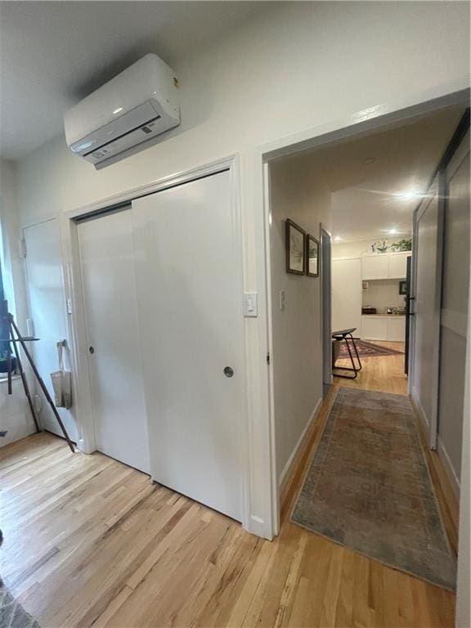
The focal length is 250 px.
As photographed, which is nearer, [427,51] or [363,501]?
[427,51]

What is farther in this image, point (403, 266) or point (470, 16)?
point (403, 266)

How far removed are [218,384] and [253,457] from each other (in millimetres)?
423

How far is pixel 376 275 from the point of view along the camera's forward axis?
587 cm

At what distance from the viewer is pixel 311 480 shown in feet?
5.83

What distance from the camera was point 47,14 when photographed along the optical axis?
110cm

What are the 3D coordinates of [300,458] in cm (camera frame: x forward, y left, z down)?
(201, -52, 116)

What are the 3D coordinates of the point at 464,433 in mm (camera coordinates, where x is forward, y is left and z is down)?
(918, -839, 440)

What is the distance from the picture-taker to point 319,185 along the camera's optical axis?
250cm

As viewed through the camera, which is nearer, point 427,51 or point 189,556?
point 427,51

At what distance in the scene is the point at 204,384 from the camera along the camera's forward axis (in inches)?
58.1

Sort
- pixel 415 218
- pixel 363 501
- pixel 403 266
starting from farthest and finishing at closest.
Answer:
pixel 403 266, pixel 415 218, pixel 363 501

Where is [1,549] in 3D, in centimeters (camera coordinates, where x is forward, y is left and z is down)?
(137, 129, 129)

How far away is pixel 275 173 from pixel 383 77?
2.19 feet

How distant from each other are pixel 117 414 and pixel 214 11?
8.17ft

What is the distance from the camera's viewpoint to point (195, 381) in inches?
59.2

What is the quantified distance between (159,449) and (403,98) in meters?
2.23

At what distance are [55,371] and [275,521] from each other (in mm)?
2120

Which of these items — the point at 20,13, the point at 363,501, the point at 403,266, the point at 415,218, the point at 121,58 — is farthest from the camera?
the point at 403,266

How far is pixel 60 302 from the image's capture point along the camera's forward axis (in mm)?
2160

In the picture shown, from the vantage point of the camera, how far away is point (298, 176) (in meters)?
1.95

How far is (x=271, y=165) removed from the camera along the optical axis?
1.33m

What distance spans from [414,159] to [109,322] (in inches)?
115
